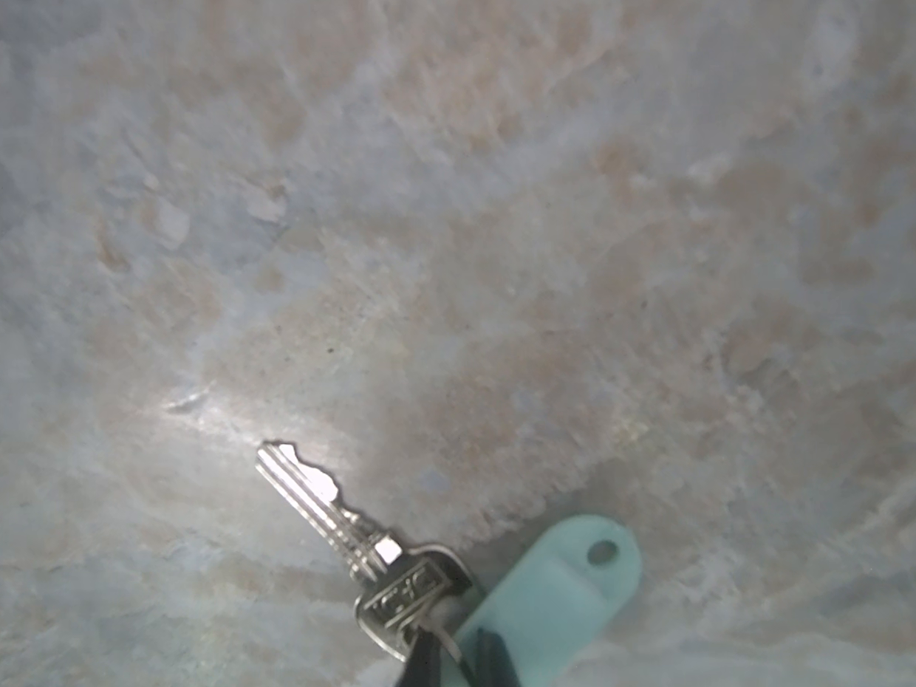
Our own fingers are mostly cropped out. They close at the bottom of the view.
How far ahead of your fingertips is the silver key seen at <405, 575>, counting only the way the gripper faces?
In the pointing direction, the distance still to close between the jaws and the silver key seen at <405, 575> is 0.9 centimeters.
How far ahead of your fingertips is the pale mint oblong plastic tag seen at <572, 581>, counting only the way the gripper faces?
In the pointing direction, the distance still to close between the jaws and the pale mint oblong plastic tag seen at <572, 581> is 0.7 centimeters.
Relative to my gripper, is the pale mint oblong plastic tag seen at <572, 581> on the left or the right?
To grasp the pale mint oblong plastic tag seen at <572, 581>, the jaws have to slide right.
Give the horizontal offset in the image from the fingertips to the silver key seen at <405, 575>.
For the fingers to line up with the silver key seen at <405, 575>, the hand should shift 1.3 centimeters to the left.
